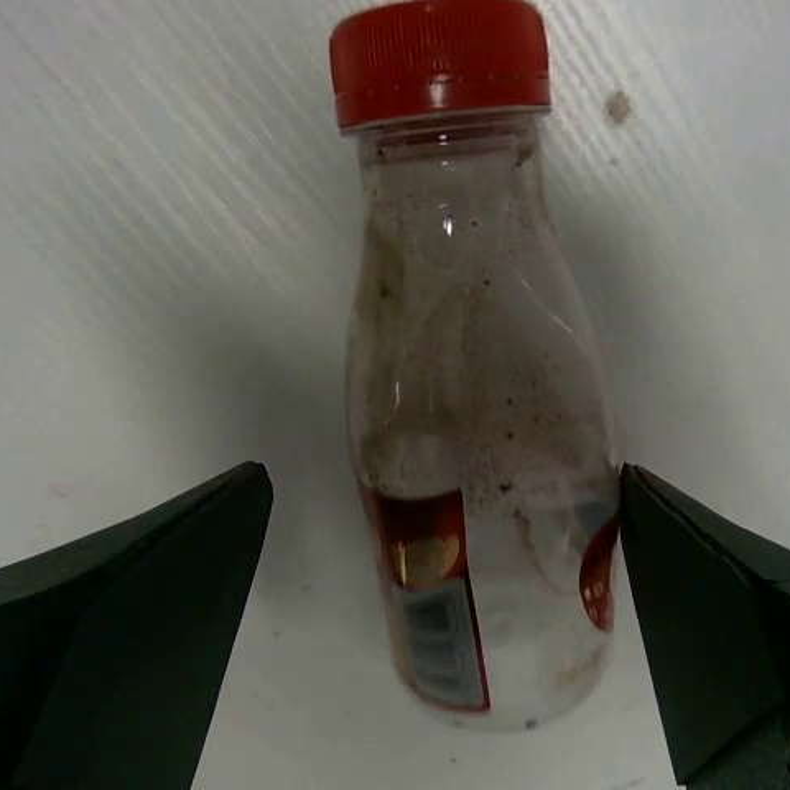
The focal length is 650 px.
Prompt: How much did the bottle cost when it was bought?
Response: Can't tell from the photo.

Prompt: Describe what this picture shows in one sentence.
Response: A dirty, clear plastic bottle with a screw-on lid lies on a pale surface between two dark gripper fingers.

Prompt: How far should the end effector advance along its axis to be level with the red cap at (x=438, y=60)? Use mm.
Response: about 28 mm

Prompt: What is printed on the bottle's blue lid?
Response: The lid is red, not blue, and no printing is visible on it.

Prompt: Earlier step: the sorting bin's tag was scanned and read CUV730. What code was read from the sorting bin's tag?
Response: CUV730

